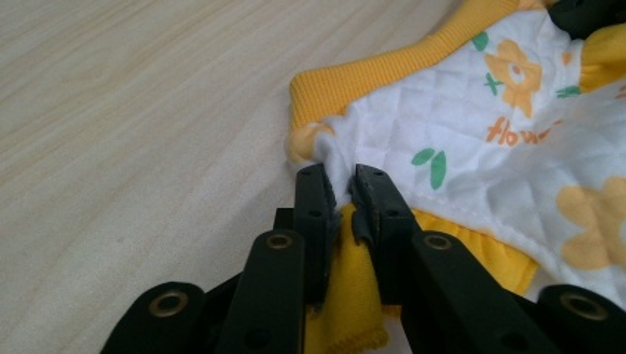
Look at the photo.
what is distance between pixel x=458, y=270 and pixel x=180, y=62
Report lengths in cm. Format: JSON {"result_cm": 12.6}
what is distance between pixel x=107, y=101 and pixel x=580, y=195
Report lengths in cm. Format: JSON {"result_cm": 15.7}
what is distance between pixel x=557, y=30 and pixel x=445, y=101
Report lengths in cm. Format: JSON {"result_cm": 7.6}
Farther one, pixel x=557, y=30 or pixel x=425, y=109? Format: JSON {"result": "pixel x=557, y=30"}
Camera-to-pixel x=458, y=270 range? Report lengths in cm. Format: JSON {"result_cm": 5.9}
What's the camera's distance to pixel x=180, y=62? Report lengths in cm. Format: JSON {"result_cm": 13.1}
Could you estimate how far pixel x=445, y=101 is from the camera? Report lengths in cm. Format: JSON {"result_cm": 9.6}
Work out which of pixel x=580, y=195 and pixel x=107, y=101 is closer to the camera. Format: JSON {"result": "pixel x=580, y=195"}
